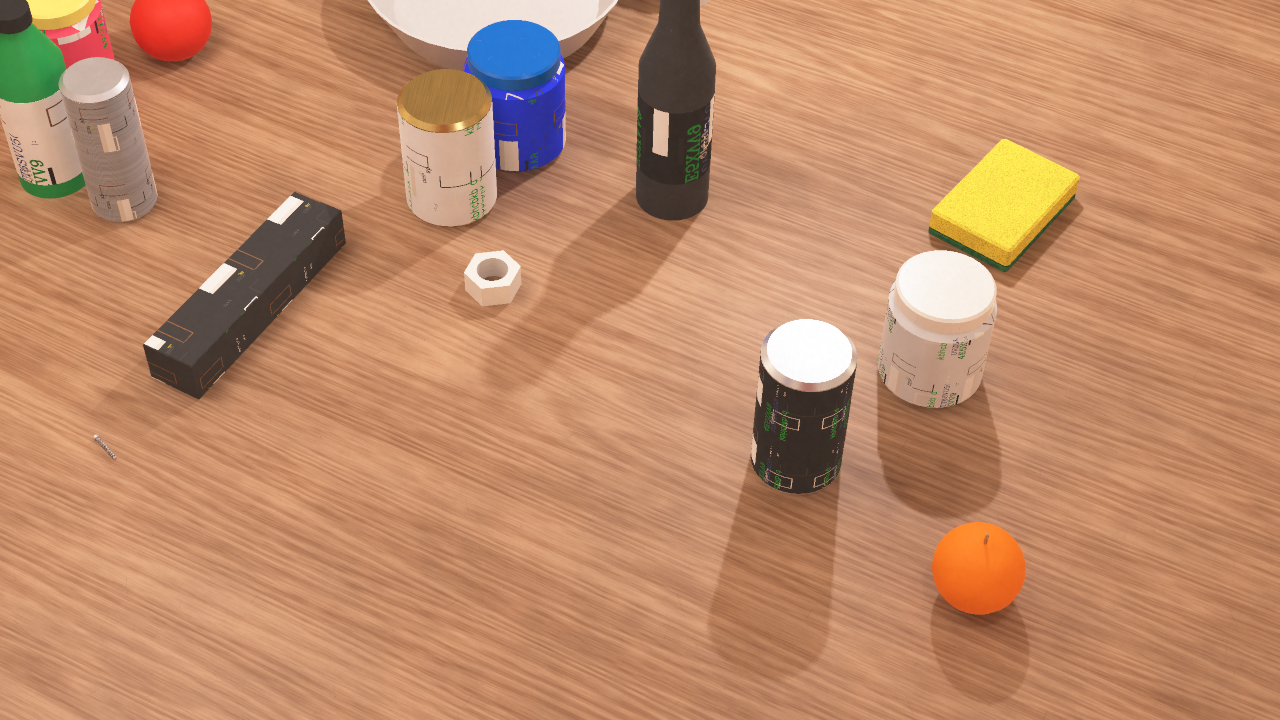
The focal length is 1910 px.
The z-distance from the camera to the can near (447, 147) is 1.48 m.
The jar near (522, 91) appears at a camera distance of 1.53 m.
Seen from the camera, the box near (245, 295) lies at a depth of 1.44 m.
